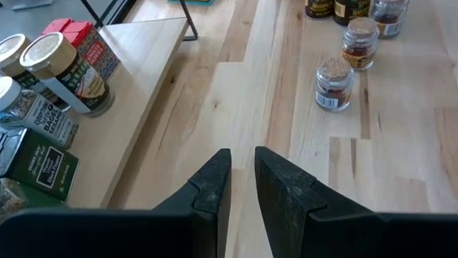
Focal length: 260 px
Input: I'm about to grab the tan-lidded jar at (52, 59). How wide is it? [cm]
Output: 5.3
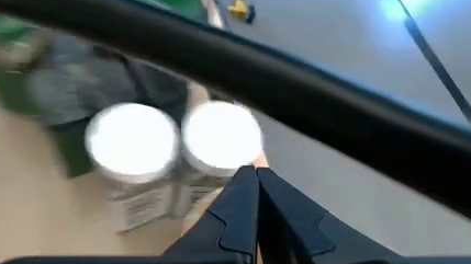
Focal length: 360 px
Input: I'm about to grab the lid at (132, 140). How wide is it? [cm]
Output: 4.8
